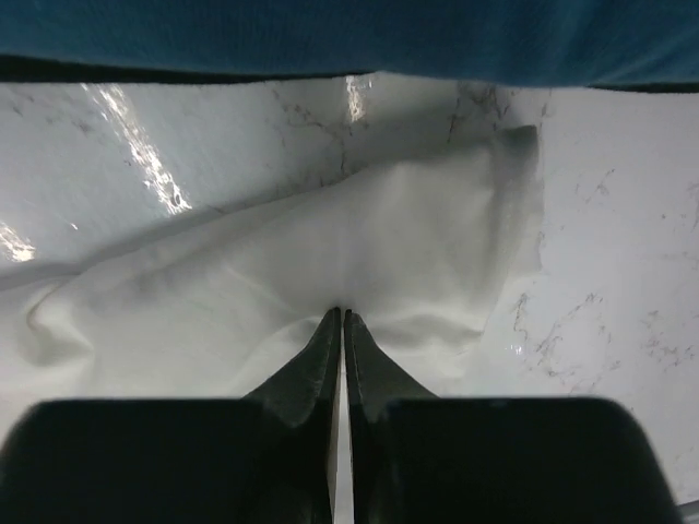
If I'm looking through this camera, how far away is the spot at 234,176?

12.0 centimetres

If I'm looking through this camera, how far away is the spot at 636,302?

18.3 centimetres

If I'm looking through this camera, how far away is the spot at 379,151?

12.3 centimetres

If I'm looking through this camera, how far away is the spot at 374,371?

9.3 centimetres

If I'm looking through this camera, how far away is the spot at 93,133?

10.8 centimetres

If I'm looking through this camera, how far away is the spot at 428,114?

11.9 centimetres

